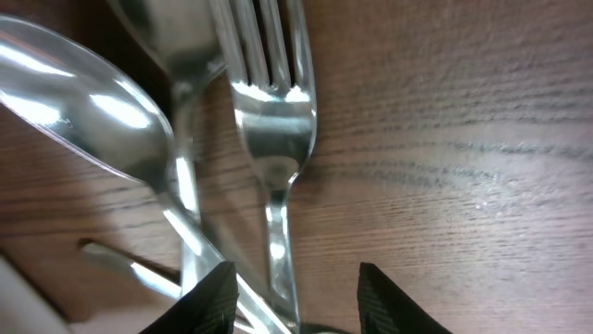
What's the spacing between the jaw tips and the fork at pixel <274, 102> in mm? Around 55 millimeters.
Does the metal spoon at pixel <69, 93> sit on the left-hand side of the gripper in this picture? Answer yes or no. Yes.
What's the camera's distance to the metal spoon at pixel <69, 93> in mm? Around 90 millimeters.
wrist cam says up or down from the gripper axis for the metal spoon at pixel <69, 93>? Up.
